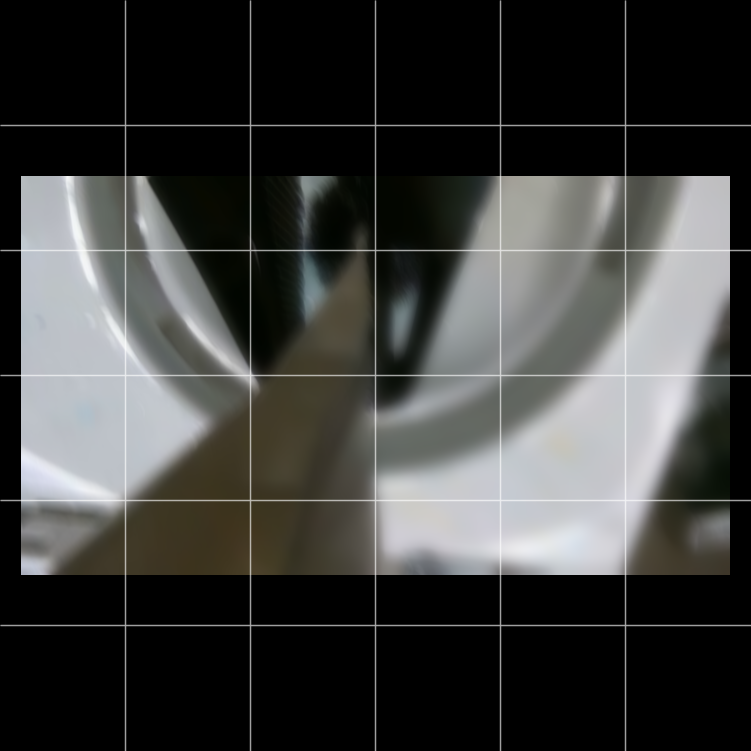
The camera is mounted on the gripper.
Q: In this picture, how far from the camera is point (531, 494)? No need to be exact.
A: About 12 inches.
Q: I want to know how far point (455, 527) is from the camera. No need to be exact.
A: About 12 inches.
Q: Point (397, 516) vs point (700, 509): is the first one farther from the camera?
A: No.
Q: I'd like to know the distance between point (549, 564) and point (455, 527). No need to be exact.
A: About 3 inches.
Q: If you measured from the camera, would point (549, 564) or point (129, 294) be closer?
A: Point (129, 294).
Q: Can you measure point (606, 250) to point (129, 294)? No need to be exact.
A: About 11 inches.
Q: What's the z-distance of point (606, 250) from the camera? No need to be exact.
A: About 12 inches.
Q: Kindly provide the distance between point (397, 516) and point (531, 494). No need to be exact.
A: About 3 inches.
